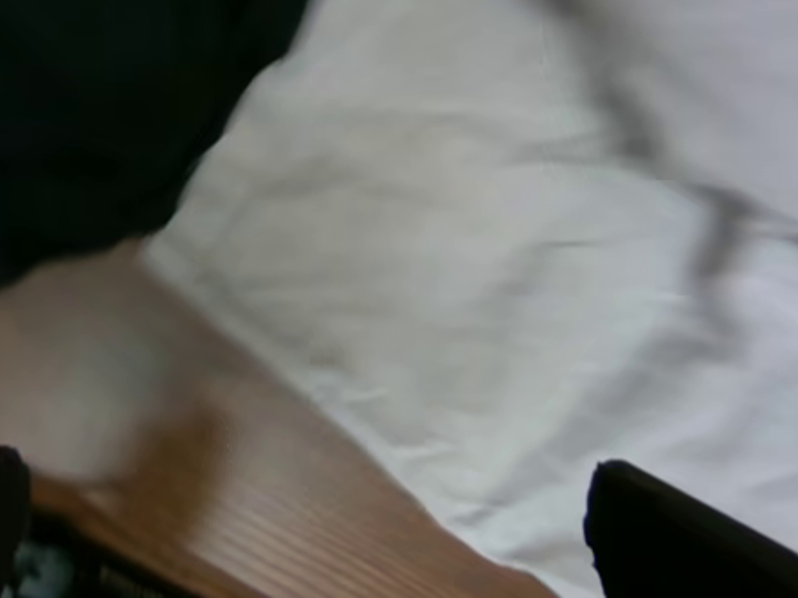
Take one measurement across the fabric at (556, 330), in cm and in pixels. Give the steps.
Physical size ≈ 22.1 cm
Opposite edges: (412, 493), (680, 191)
Apparent size = sqrt((680 - 412)^2 + (493 - 191)^2) = 404 px
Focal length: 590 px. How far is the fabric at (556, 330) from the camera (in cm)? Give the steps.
Depth = focal length * physical size / apparent size = 590 * 22.1 / 404 = 32.3 cm
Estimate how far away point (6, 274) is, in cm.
28.9
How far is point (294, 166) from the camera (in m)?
0.298
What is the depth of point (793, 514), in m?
0.352
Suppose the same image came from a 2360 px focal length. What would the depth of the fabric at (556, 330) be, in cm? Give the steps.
Depth = focal length * physical size / apparent size = 2360 * 22.1 / 404 = 129.1 cm
